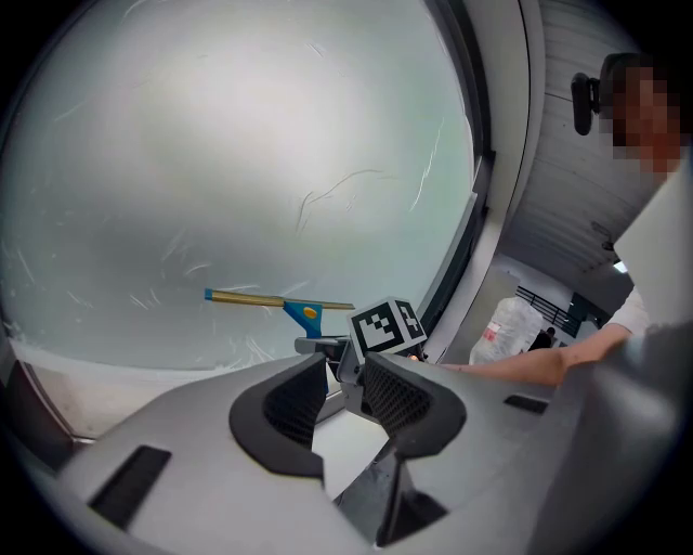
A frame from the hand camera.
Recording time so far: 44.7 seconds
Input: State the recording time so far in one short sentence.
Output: The recording time so far is 44.7 seconds.
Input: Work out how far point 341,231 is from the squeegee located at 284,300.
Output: 17.5 centimeters
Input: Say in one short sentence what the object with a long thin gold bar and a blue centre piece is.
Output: It is a squeegee.
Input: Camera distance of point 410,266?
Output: 65.9 centimeters
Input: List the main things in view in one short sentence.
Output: In view are a squeegee, a frosted glass pane, a cube with black-and-white markers, gripper jaws, a person and a whitish plastic-wrapped item.
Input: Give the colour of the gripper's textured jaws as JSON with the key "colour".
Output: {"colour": "black"}
